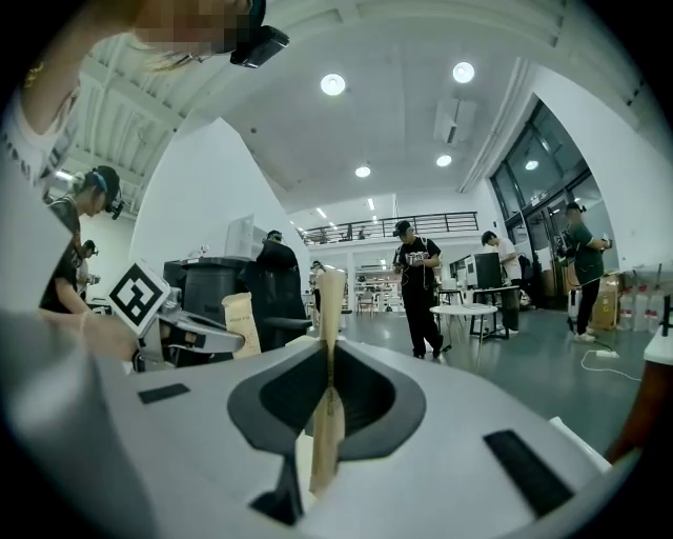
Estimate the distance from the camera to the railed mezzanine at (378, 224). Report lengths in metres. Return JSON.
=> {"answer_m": 6.04}
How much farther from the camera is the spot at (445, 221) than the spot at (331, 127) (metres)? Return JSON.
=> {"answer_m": 1.04}
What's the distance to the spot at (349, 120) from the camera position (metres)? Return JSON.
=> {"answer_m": 3.73}
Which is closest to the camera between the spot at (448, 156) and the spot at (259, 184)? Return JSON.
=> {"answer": "spot at (259, 184)"}
